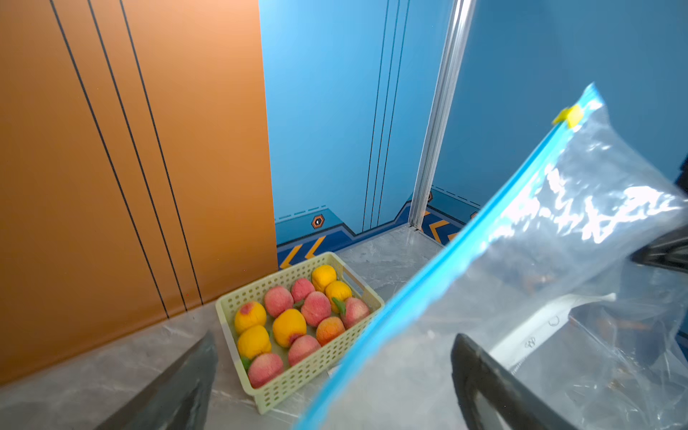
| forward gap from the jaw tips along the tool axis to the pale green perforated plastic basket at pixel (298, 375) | 0.187 metres |
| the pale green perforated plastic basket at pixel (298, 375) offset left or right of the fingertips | 0.066 metres to the left |
